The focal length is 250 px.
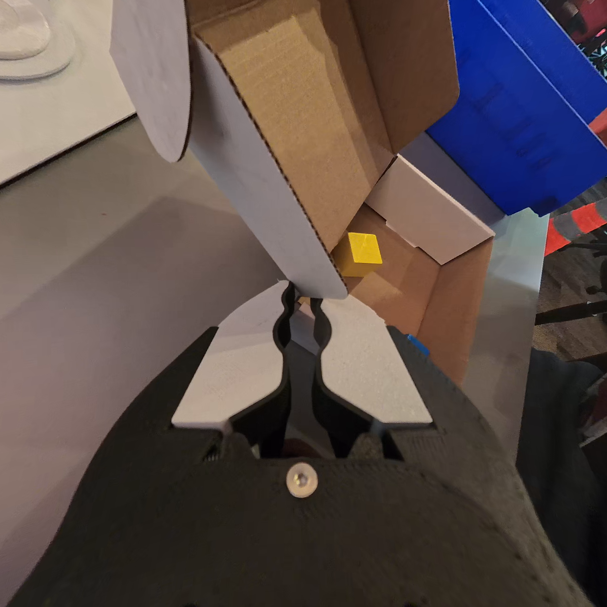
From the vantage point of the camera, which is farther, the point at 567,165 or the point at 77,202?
the point at 567,165

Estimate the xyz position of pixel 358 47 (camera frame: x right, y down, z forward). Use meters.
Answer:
(0.033, -0.151, 0.150)

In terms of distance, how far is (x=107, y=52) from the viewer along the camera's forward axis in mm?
185

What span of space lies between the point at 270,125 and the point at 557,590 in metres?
0.149

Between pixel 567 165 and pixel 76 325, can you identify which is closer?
pixel 76 325

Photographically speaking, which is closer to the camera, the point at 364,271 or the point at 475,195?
the point at 364,271

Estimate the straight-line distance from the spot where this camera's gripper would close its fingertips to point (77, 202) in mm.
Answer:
144

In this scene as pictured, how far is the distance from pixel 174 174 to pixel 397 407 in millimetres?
203

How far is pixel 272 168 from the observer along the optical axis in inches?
2.93

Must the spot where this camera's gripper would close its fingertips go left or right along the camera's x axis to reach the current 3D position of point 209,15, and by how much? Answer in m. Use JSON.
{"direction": "left", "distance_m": 0.032}

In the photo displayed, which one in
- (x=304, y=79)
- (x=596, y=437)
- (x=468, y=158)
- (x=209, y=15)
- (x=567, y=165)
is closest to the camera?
(x=209, y=15)

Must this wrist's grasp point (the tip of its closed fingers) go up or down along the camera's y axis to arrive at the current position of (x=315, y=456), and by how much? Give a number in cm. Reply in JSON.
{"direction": "down", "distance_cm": 10.7}

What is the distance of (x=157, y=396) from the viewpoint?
0.069 meters

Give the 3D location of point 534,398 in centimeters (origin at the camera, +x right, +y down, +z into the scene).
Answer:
(24.1, 10.0, 26.6)

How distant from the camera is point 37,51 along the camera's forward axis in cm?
16.0

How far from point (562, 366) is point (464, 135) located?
30.4cm

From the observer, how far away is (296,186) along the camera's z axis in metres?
0.122

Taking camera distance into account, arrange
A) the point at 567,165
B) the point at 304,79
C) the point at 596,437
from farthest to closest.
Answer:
1. the point at 567,165
2. the point at 596,437
3. the point at 304,79

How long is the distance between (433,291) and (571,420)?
18.6cm

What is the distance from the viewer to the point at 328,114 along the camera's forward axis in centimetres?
13.4

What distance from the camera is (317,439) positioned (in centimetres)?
16.4

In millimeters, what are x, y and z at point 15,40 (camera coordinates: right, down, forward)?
(-175, -160, 155)

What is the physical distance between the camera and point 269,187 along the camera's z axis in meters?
0.080

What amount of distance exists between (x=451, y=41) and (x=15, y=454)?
29.5 centimetres

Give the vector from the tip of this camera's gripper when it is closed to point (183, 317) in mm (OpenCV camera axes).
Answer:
(-73, 19, 13)

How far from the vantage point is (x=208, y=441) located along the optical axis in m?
0.059

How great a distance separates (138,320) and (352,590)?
0.153 meters
